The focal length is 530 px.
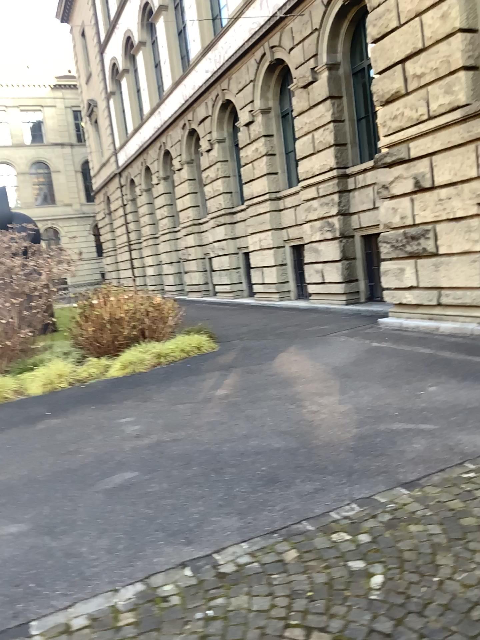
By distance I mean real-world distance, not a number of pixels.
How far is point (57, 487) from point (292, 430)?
78.5 inches

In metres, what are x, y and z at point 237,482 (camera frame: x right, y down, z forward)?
(-0.01, 1.21, 3.75)

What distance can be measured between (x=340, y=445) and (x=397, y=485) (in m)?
0.82

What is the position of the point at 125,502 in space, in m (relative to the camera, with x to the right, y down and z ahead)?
(-0.79, 1.31, 3.65)

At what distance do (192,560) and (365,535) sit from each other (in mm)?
943

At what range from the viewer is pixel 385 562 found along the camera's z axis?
2.59 metres

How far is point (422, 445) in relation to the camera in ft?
13.0

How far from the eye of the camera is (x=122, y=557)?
9.57 ft

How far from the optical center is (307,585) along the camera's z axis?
2.49 meters

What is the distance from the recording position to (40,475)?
4.43 m

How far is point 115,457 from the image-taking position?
459 cm

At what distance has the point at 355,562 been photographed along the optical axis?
2.62m

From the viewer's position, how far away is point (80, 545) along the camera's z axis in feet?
10.2

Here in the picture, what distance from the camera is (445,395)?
4992mm

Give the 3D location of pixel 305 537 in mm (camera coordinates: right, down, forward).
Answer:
(367, 1246, 2920)
